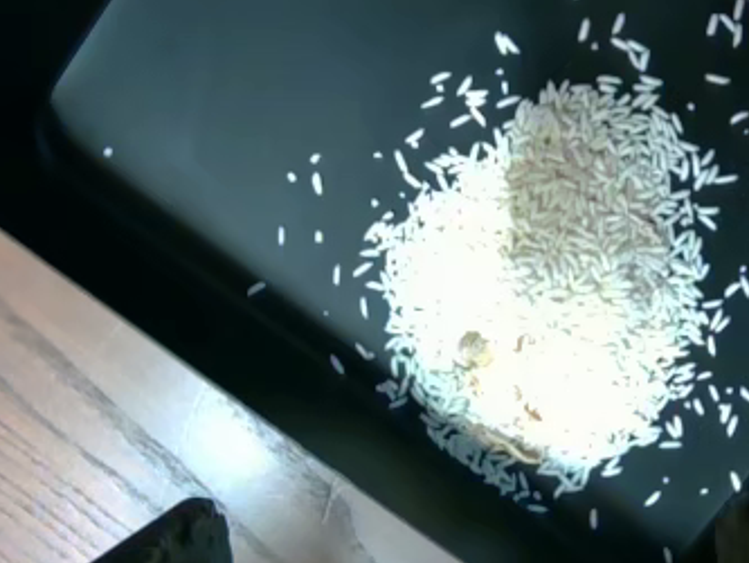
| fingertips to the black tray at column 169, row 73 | 9.0 cm left, 3.0 cm up and 15.4 cm forward |
